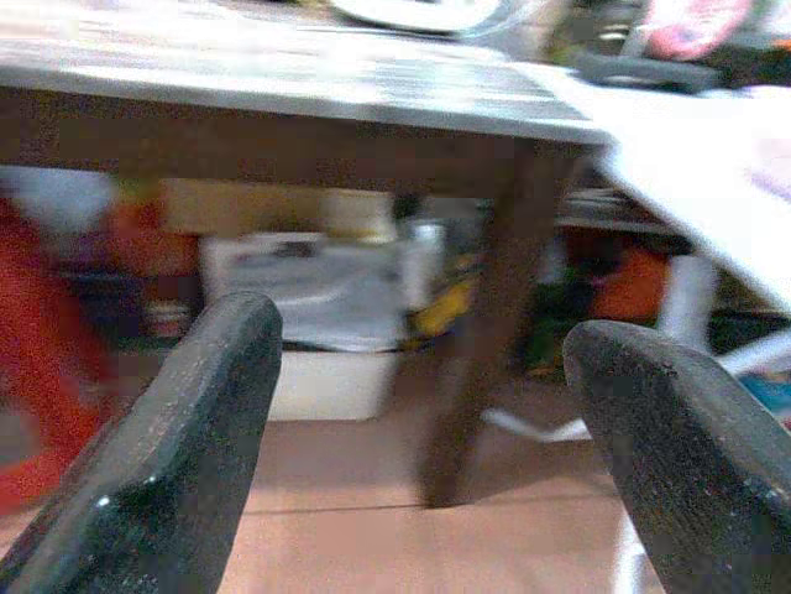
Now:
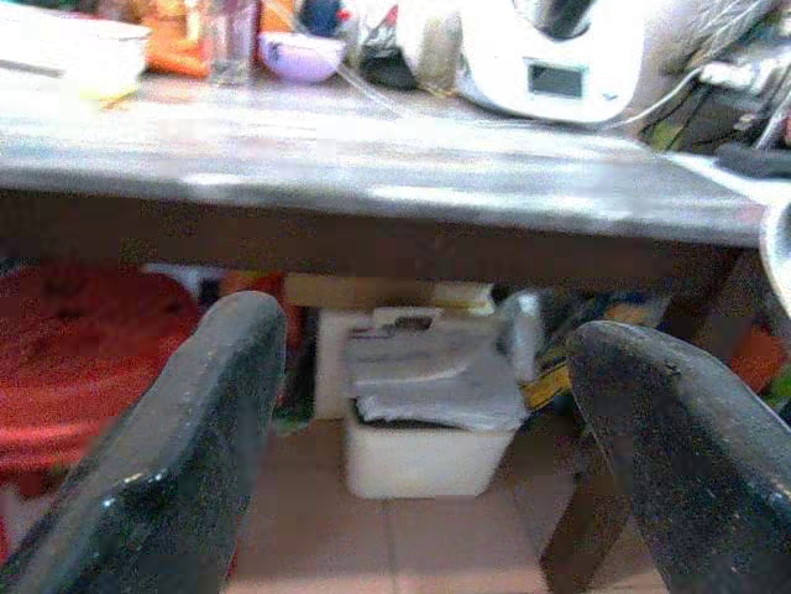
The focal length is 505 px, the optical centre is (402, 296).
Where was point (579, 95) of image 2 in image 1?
[434, 2]
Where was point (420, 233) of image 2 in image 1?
[145, 127]
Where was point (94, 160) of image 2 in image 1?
out of view
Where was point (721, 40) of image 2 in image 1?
out of view
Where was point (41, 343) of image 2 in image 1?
out of view
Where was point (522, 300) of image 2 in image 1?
[417, 229]
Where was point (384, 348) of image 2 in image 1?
[265, 272]
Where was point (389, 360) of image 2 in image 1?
[267, 285]
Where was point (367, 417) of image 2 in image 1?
hidden
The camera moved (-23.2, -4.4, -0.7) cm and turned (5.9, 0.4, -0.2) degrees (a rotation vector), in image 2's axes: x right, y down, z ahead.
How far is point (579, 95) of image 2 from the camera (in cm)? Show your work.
Same point in image 1: (434, 2)
Lens distortion: small
Without the rotation = (434, 2) rotated by (-5.9, -0.4, 0.2) degrees = (430, 68)
Parallax in x = 430 − 579 = -149 px
Pixels from centre = 430 − 402 = 28 px
Depth = (focal length × move right − pixels from centre × move ahead) / parallax = (505 × (-23.2) − 28 × (-0.7)) / (-149) = (-11716 − (-19.6)) / (-149) = -11696.4 / (-149) = 78.5 cm
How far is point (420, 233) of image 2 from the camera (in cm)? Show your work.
Same point in image 1: (145, 127)
Lens distortion: small
Without the rotation = (145, 127) rotated by (-5.9, -0.4, 0.2) degrees = (148, 182)
Parallax in x = 148 − 420 = -272 px
Pixels from centre = 148 − 402 = -254 px
Depth = (focal length × move right − pixels from centre × move ahead) / parallax = (505 × (-23.2) − (-254) × (-0.7)) / (-272) = (-11716 − 177.8) / (-272) = -11893.8 / (-272) = 43.7 cm
